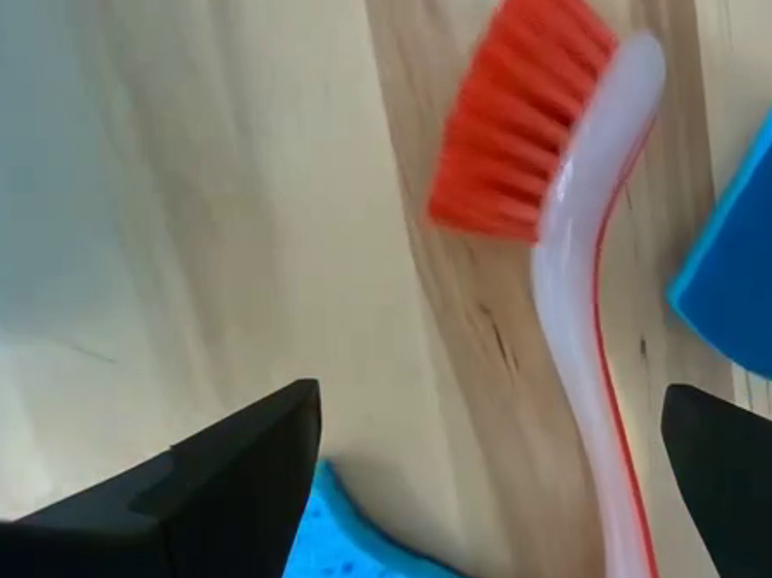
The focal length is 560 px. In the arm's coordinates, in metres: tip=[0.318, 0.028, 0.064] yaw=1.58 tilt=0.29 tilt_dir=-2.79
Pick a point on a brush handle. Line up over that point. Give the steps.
Brush handle: pixel (589, 397)
Going straight down, the gripper lands at: (507, 363)
Gap right in the image ≈ 0.023 m
Gap up in the image ≈ -0.007 m
Image right, in the arm's axes = (cos(yaw), sin(yaw)) = (cos(1.58), sin(1.58)) = (-0.009, 1.000)
Image up, in the arm's axes = (-sin(yaw), cos(yaw)) = (-1.000, -0.009)
Move = gap right × image right + gap up × image up = 0.023 × (-0.009, 1.000) + (-0.007) × (-1.000, -0.009) = (0.007, 0.023) m
Target = tip + move = (0.318, 0.028) + (0.007, 0.023) = (0.325, 0.051) m
Distance to move = √(0.007² + 0.023²) = 0.024 m
Lined up to begin with (within 0.02 m)? 0.024 ≥ 0.02, so no
